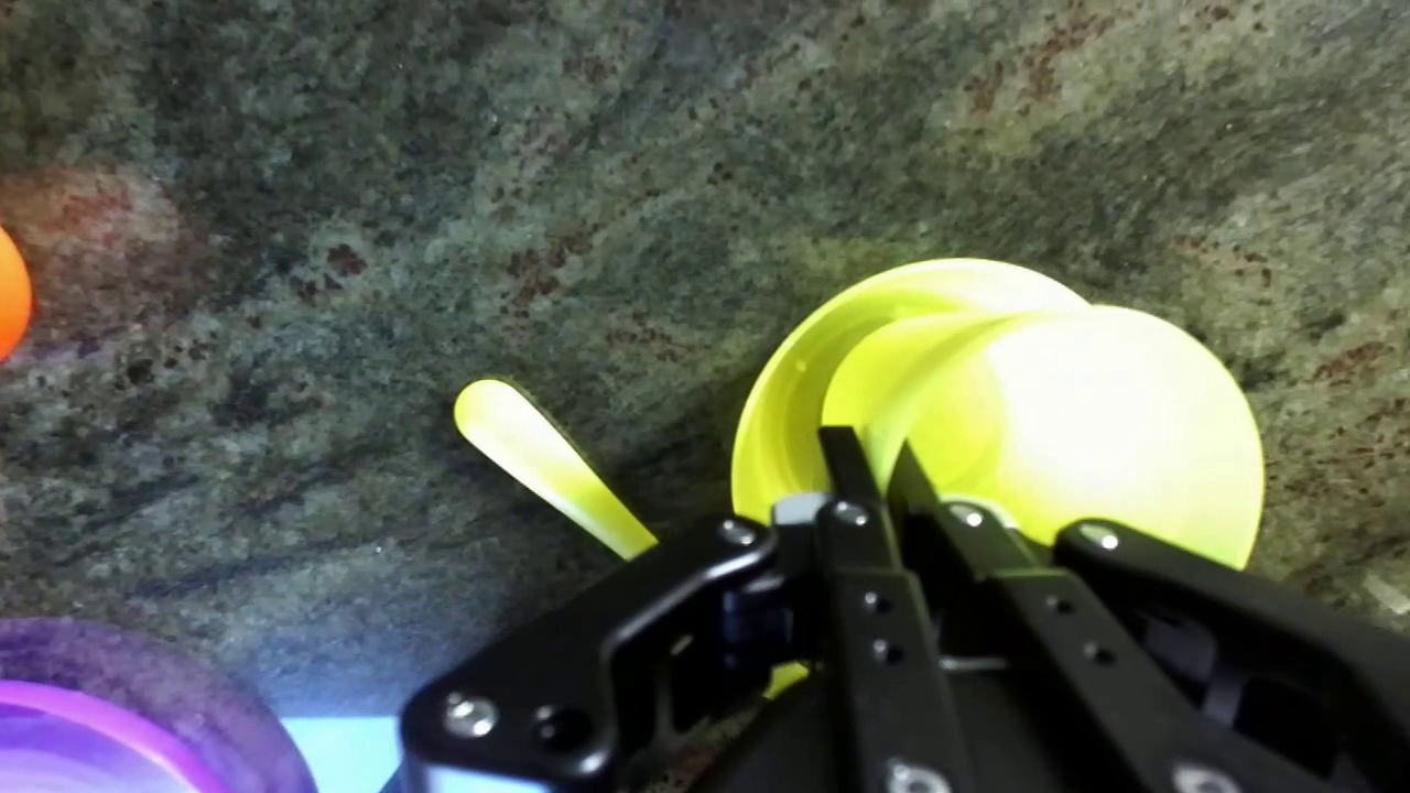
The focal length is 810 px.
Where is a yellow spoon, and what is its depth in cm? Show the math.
Location: (507, 427)
Edges: (537, 493), (573, 448)
Span in pixels = sqrt((573 - 537)^2 + (493 - 448)^2) = 58 px
True span ≈ 1.9 cm
Distance from the camera = focal length * true span / span in pixels = 810 * 1.9 / 58 = 26.5 cm
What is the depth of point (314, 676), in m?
0.283
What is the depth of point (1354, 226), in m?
0.263
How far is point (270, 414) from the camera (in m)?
0.260
